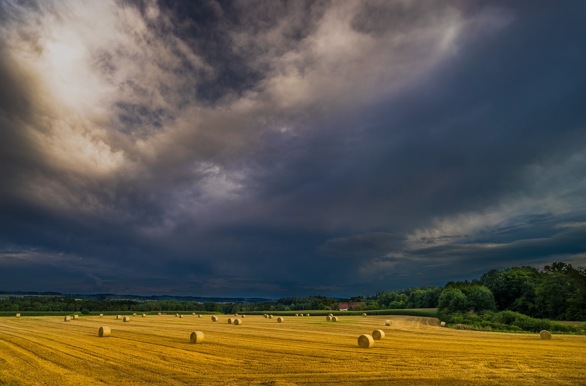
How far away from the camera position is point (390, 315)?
69.4 m

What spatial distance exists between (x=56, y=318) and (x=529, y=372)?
64.3 metres

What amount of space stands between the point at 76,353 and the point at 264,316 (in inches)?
1784

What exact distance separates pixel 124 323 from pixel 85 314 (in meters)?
44.2

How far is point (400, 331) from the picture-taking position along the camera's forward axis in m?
30.6

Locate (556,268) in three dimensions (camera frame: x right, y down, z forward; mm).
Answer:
(45487, 13002, 57594)

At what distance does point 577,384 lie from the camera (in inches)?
425

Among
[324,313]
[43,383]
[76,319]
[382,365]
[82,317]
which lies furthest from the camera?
[324,313]

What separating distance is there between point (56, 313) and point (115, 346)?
2864 inches

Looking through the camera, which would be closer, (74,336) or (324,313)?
(74,336)

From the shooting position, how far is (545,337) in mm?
24469

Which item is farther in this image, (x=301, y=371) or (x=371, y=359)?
(x=371, y=359)

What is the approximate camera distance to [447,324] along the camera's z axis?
43.1m

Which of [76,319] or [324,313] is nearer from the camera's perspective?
[76,319]

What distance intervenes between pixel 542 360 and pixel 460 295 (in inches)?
1645

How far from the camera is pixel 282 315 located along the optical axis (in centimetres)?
7238

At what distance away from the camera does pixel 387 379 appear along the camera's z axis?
11.3 metres

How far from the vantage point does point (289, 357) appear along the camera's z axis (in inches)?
607

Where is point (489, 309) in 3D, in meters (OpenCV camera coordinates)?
(30.60, 18.17, 52.03)

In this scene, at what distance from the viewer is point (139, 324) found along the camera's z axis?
40031 mm

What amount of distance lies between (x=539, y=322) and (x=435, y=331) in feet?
37.7

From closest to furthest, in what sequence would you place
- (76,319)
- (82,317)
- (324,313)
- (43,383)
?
(43,383) → (76,319) → (82,317) → (324,313)

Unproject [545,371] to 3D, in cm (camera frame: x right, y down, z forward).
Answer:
(967, 683, 1278)
